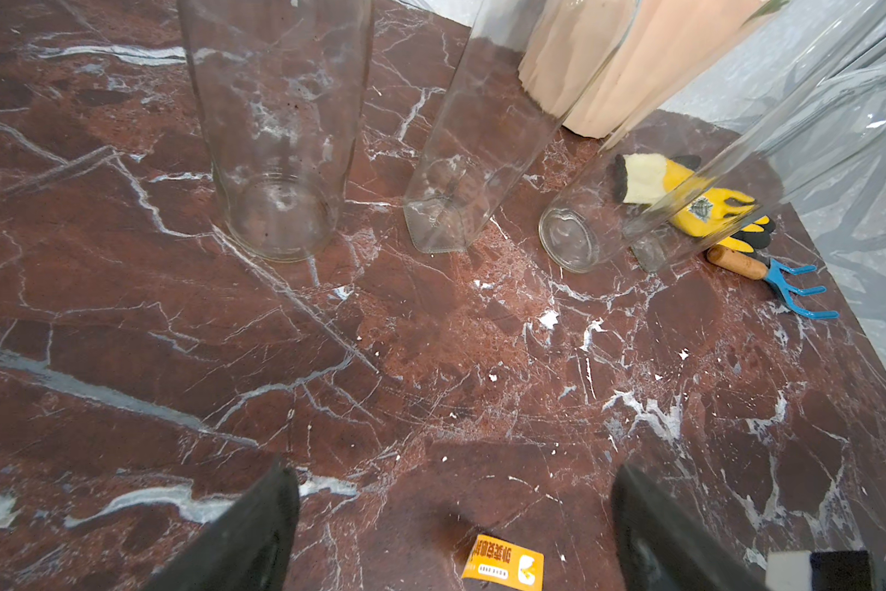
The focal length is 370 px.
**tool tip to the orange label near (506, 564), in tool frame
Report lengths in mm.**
33 millimeters right, 159 millimeters down, 63 millimeters forward

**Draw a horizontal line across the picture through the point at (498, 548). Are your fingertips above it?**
yes

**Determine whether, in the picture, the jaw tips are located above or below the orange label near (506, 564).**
above

